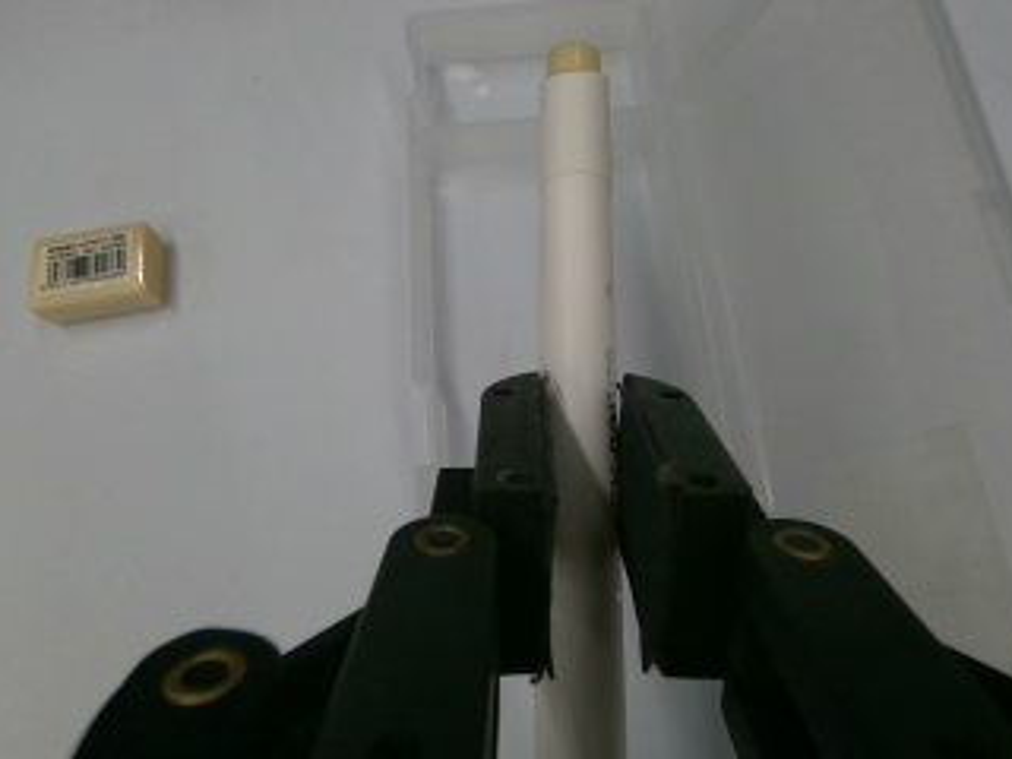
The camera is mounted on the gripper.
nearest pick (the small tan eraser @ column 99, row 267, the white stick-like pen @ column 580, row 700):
The white stick-like pen
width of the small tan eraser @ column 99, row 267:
2.4 cm
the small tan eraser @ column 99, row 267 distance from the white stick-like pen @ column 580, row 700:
17.8 cm
